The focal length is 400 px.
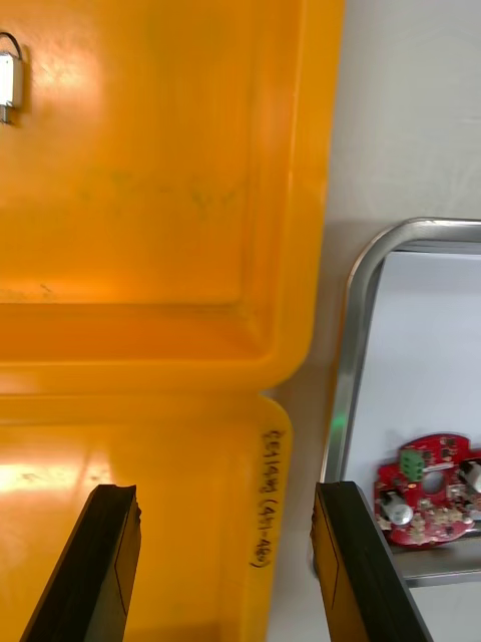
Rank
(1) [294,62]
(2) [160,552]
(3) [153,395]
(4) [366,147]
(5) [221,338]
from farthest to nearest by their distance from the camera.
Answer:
(2) [160,552]
(4) [366,147]
(5) [221,338]
(3) [153,395]
(1) [294,62]

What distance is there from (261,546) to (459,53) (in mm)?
276

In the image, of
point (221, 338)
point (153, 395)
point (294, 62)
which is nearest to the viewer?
point (294, 62)

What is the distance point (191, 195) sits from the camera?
0.682 ft

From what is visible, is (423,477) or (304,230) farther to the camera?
(423,477)

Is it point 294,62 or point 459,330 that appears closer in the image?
point 294,62

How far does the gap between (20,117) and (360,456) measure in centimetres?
28.6

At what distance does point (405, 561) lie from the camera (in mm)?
291

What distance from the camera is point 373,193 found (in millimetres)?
220

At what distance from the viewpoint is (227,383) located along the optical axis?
0.17 metres

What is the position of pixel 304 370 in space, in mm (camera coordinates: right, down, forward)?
(46, 38, 250)

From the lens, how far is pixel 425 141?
0.705 feet

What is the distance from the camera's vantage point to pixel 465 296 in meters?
0.24

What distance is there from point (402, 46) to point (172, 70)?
4.63 inches

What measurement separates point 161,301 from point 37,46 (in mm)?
134

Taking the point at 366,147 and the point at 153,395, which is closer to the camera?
the point at 153,395

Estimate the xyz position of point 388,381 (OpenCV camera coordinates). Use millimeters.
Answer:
(103, 46, 257)

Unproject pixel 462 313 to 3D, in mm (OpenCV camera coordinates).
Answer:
(147, 1, 248)

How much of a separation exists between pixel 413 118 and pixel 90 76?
167 millimetres

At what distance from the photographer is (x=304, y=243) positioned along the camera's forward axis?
15.6 centimetres

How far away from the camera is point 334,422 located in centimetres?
22.8

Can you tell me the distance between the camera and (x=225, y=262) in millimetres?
221

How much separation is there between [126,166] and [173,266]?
0.186 feet
